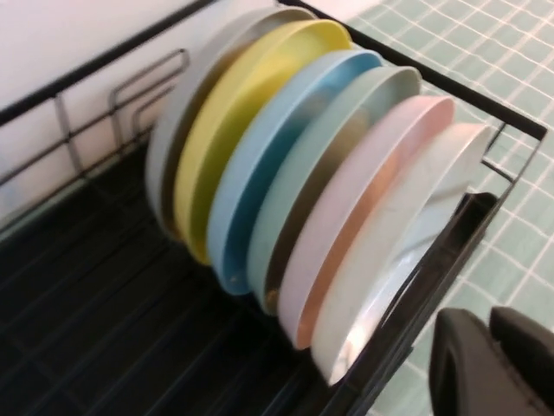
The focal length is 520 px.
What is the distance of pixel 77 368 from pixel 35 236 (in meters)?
0.133

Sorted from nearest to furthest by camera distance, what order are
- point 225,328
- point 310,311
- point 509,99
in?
point 310,311
point 225,328
point 509,99

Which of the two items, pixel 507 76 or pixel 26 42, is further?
pixel 507 76

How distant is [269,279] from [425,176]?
11.7cm

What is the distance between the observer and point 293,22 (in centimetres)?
35.0

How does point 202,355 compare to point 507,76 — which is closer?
point 202,355

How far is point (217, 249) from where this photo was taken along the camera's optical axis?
0.327 metres

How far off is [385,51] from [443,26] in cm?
32.3

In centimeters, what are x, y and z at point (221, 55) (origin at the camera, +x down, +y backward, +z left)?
(-10.0, -33.3, 3.7)

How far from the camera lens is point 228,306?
16.72 inches

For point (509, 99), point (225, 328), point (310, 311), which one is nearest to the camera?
point (310, 311)

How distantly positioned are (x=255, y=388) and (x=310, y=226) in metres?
0.158

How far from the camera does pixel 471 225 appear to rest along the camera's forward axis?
48.5cm

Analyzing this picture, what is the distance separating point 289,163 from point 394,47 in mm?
464

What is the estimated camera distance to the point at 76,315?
0.410 meters

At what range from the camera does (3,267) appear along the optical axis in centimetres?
42.9

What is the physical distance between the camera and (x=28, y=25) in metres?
0.371

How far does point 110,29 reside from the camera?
0.426m

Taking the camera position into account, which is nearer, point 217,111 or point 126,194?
point 217,111

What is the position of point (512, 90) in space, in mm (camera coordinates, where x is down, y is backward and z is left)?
(-153, -662, -291)

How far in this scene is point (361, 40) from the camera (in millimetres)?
492

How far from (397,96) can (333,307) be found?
144 mm

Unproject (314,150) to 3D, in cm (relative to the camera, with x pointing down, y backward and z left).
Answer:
(-3.5, -29.6, -2.0)
